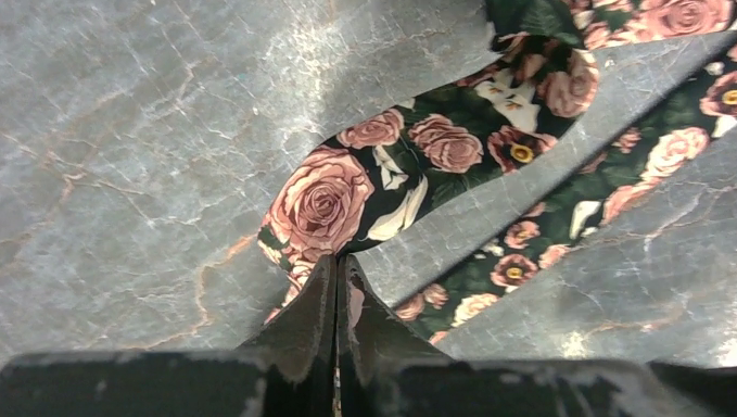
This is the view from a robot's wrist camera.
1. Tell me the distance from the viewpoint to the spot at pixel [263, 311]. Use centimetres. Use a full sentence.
The distance between the lens and the spot at pixel [263, 311] is 30.4cm.
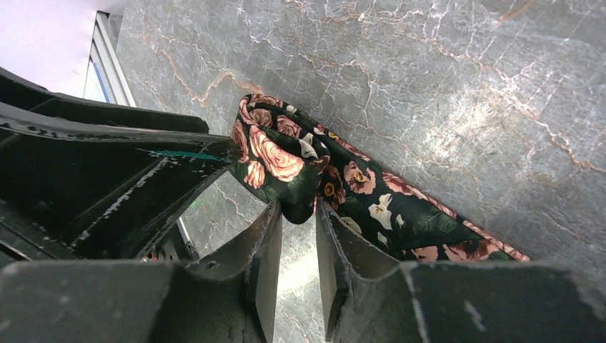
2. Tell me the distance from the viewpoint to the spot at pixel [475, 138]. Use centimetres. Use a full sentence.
The distance between the lens and the spot at pixel [475, 138] is 11.5cm.
